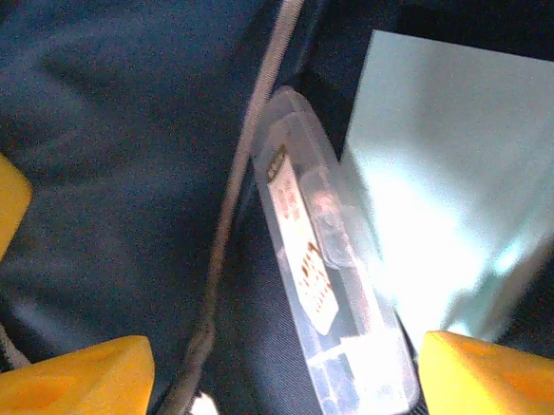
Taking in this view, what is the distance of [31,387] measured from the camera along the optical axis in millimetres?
70

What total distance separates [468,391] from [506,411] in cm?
1.1

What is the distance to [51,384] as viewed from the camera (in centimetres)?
7.0

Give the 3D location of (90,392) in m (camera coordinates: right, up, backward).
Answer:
(-0.033, -0.033, -0.065)

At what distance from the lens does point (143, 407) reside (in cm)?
8.8

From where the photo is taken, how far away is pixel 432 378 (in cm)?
8.6

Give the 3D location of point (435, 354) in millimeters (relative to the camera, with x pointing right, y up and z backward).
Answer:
(36, -33, -83)

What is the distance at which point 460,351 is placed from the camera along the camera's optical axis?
7.6cm

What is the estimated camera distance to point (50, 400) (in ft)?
0.228

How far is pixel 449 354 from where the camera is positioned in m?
0.077

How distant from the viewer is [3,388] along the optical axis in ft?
0.217

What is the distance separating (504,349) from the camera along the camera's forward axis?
7.7 cm

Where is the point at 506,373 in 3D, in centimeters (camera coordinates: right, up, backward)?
(4.3, -3.1, -6.9)
